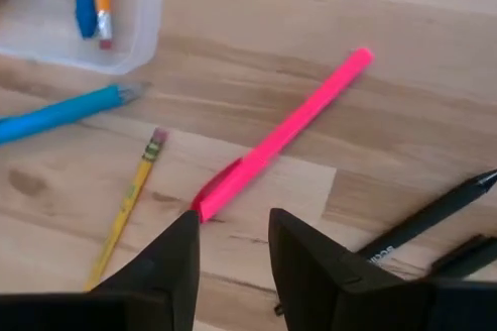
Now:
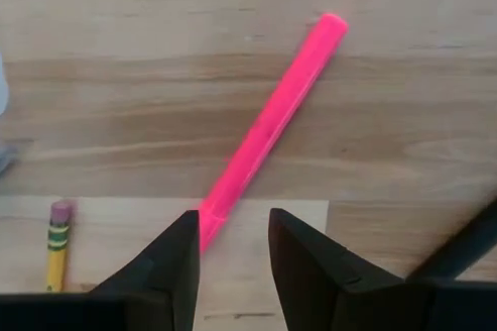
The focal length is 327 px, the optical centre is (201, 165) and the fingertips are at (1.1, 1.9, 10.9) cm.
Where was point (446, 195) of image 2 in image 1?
[414, 183]
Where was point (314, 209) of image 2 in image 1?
[325, 173]
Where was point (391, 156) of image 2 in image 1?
[383, 148]
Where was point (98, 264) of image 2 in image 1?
[170, 180]
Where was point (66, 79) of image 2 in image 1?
[192, 51]
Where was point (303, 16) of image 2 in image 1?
[348, 46]
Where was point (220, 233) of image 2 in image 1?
[258, 176]
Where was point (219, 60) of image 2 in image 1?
[288, 60]
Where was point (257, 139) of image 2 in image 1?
[299, 117]
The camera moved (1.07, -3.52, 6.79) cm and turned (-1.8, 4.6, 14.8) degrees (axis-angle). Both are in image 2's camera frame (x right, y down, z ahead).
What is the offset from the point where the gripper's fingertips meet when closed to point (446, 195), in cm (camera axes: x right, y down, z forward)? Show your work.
Match in image 1: (414, 183)
Lens distortion: small
Corrected for the turn = (414, 183) rotated by (1.8, -4.6, -14.8) degrees = (375, 123)
Shift in y = 123 - 195 = -72 px
Pixels from centre = 123 - 165 = -42 px
Depth = (focal length * move down - pixels from centre * move ahead) / shift = (327 * (-3.52) - (-42) * 6.79) / (-72) = (-1151.04 - (-285.18)) / (-72) = -865.86 / (-72) = 12.0 cm
Right of the camera = (x - centre x) * depth / focal length = (446 - 201) * 12.0 / 327 = 9.0 cm
Down from the camera = (y - centre y) * depth / focal length = (195 - 165) * 12.0 / 327 = 1.1 cm
Offset = (right, down, depth) - fingertips = (9.0, 1.1, 12.0) - (1.1, 1.9, 10.9) = (7.9, -0.8, 1.1) cm
Between the fingers? no
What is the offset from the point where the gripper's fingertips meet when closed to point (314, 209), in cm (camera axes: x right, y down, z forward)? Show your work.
Match in image 1: (325, 173)
Lens distortion: small
Corrected for the turn = (325, 173) rotated by (1.8, -4.6, -14.8) degrees = (293, 135)
Shift in y = 135 - 209 = -74 px
Pixels from centre = 135 - 165 = -30 px
Depth = (focal length * move down - pixels from centre * move ahead) / shift = (327 * (-3.52) - (-30) * 6.79) / (-74) = (-1151.04 - (-203.7)) / (-74) = -947.34 / (-74) = 12.8 cm
Right of the camera = (x - centre x) * depth / focal length = (314 - 201) * 12.8 / 327 = 4.4 cm
Down from the camera = (y - centre y) * depth / focal length = (209 - 165) * 12.8 / 327 = 1.7 cm
Offset = (right, down, depth) - fingertips = (4.4, 1.7, 12.8) - (1.1, 1.9, 10.9) = (3.3, -0.2, 1.9) cm
Between the fingers? no
